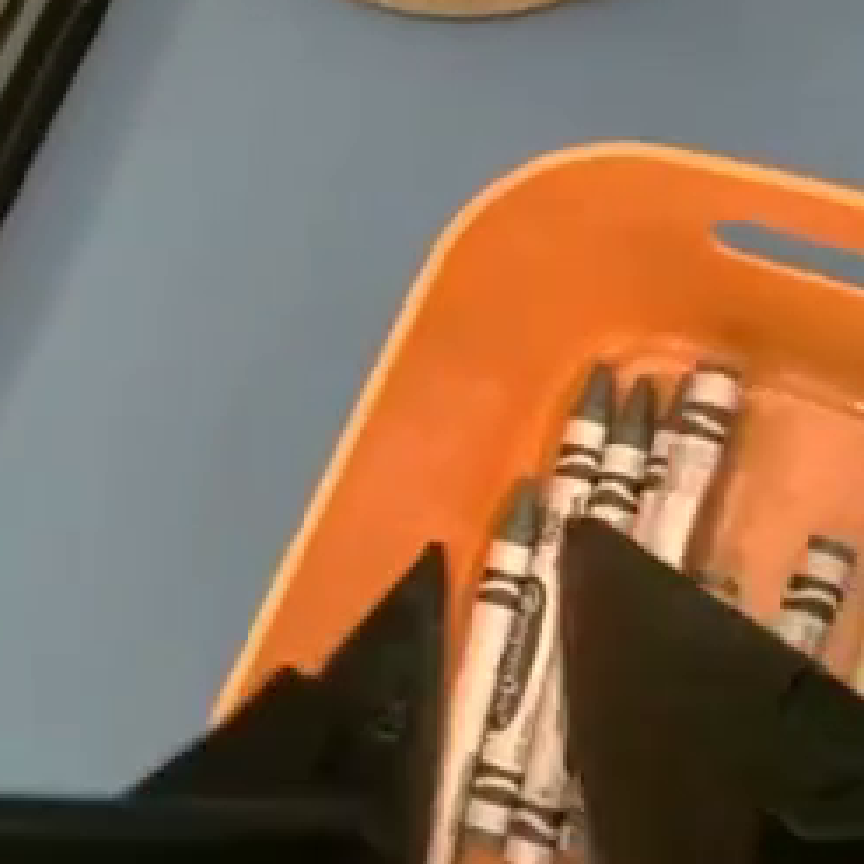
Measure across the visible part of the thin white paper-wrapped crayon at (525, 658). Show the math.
Real size ≈ 8.6 cm
Endpoints: (485, 830), (593, 370)
Apparent size = sqrt((593 - 485)^2 + (830 - 370)^2) = 473 px
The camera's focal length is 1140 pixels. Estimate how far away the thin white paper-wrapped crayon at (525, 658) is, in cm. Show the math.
Distance from the camera = focal length * real size / apparent size = 1140 * 8.6 / 473 = 20.7 cm
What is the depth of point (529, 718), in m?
0.202
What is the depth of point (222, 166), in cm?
27.5
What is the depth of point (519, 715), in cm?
20.2
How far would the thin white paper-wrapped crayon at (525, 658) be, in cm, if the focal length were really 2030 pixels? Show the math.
Distance from the camera = focal length * real size / apparent size = 2030 * 8.6 / 473 = 36.9 cm
